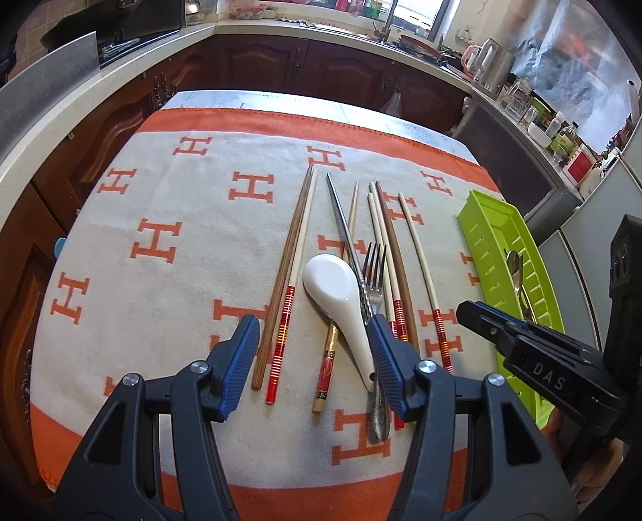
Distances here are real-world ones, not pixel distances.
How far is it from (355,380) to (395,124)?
466 mm

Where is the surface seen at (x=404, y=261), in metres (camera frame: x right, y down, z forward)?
(0.090, 0.010, 0.236)

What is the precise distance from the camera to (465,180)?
1.211ft

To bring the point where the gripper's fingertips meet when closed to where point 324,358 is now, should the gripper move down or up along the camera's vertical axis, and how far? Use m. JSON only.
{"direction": "down", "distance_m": 0.043}

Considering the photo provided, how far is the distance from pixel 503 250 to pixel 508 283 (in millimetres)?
128

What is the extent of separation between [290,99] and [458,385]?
48.2cm

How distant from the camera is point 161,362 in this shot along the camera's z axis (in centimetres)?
13.9

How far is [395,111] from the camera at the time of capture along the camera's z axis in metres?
0.869

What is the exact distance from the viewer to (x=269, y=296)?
0.187 m

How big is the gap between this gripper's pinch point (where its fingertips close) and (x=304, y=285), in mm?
66

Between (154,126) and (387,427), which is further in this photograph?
(154,126)

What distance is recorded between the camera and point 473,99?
754 mm

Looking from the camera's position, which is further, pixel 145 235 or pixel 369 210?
pixel 369 210

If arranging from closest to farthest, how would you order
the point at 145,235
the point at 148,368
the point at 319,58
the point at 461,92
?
1. the point at 148,368
2. the point at 145,235
3. the point at 319,58
4. the point at 461,92

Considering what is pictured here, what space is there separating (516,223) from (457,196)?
10.8cm

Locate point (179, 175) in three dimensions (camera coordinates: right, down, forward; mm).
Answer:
(-152, -85, 237)

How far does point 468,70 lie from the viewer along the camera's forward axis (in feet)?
2.780

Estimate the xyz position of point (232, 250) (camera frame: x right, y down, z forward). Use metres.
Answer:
(-0.071, -0.001, 0.203)

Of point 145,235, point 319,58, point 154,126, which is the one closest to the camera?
point 145,235

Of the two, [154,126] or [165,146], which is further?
[154,126]

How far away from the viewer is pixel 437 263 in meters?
0.244

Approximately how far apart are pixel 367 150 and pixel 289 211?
0.580 feet

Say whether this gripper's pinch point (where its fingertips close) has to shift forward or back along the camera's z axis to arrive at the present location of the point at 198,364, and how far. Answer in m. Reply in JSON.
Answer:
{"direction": "back", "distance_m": 0.055}

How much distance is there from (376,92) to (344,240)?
0.897m

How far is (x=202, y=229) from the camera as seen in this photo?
0.680 ft

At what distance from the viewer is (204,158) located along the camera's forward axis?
25.9cm

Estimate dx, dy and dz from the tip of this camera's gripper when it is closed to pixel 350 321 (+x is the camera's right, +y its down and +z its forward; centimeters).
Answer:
(2.7, 1.7, 4.4)
